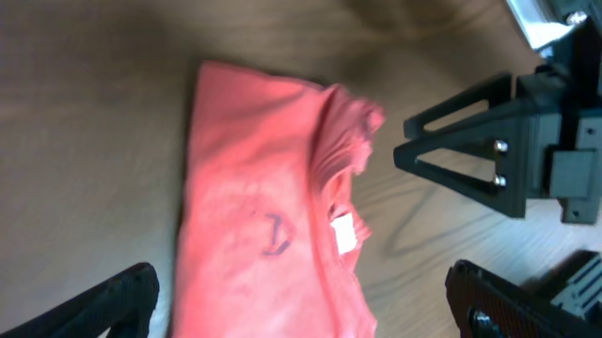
The gap from the gripper tips to the white tag at (341,223) is around 20.0 cm.
